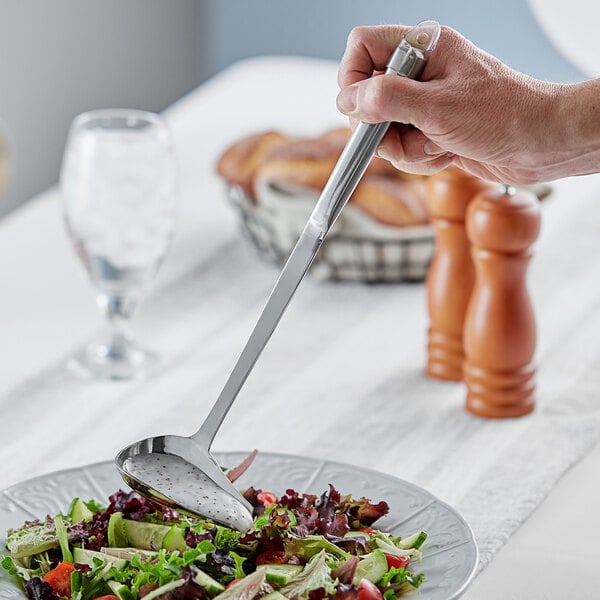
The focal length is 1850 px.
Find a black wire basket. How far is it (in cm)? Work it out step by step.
Pixel: (339, 242)
Edges: (239, 216), (427, 264)
Apparent span = sqrt((427 - 239)^2 + (264 - 216)^2) = 194 px
Physical span ≈ 14.1 cm
Depth = focal length * physical span / apparent span = 1850 * 14.1 / 194 = 134.5 cm
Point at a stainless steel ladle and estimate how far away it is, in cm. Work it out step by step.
Pixel: (191, 457)
Edges: (167, 505), (431, 21)
Apparent span = sqrt((431 - 167)^2 + (505 - 21)^2) = 551 px
Physical span ≈ 28.7 cm
Depth = focal length * physical span / apparent span = 1850 * 28.7 / 551 = 96.4 cm
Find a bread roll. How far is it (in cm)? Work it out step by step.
Pixel: (392, 200)
Edges: (354, 191), (426, 208)
Apparent span = sqrt((426 - 354)^2 + (208 - 191)^2) = 74 px
Physical span ≈ 5.2 cm
Depth = focal length * physical span / apparent span = 1850 * 5.2 / 74 = 130.0 cm
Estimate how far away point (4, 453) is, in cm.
111.2
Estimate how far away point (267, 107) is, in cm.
175.3
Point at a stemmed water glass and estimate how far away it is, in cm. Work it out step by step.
Pixel: (118, 225)
Edges: (116, 377), (120, 109)
Apparent span = sqrt((120 - 116)^2 + (377 - 109)^2) = 268 px
Physical span ≈ 17.7 cm
Depth = focal length * physical span / apparent span = 1850 * 17.7 / 268 = 122.2 cm
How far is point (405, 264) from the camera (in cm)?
135.0
